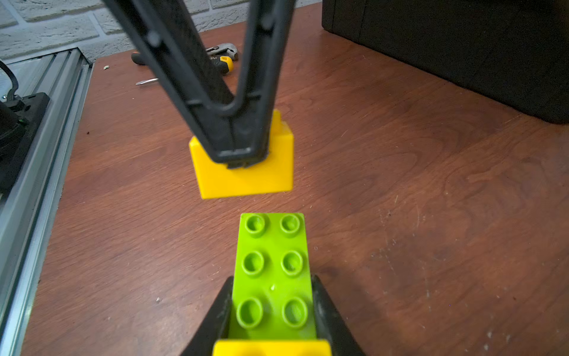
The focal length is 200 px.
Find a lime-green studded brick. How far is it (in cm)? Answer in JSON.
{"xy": [271, 310], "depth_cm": 7.4}
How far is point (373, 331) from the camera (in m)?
0.116
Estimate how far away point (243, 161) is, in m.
0.061
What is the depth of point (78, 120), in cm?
30.9
